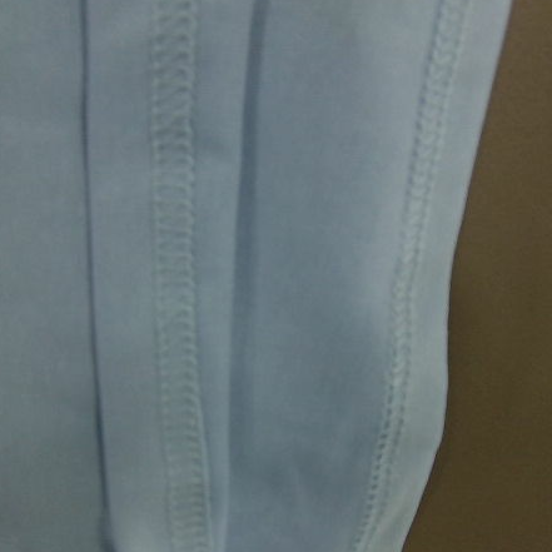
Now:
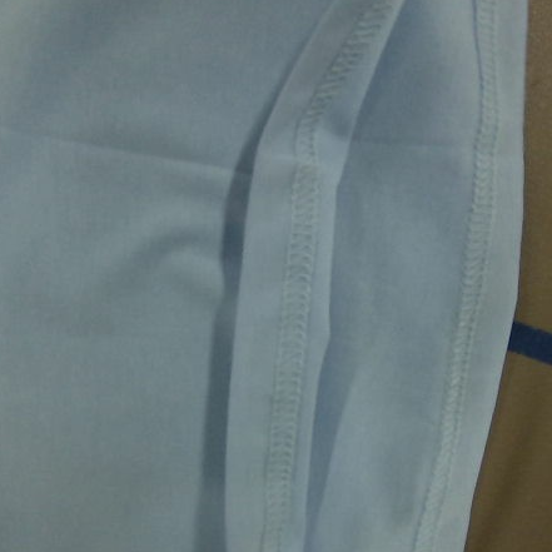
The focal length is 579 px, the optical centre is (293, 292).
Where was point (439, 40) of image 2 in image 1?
out of view
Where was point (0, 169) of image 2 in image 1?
out of view
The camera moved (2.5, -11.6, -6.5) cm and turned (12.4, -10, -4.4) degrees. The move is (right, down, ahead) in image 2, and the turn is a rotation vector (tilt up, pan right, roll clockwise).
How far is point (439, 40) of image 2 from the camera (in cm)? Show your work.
Match in image 1: out of view, so can't triangulate
Depth by eye ≈ 17.4 cm
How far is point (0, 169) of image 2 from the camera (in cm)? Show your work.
Match in image 1: out of view, so can't triangulate
Depth by eye ≈ 16.9 cm
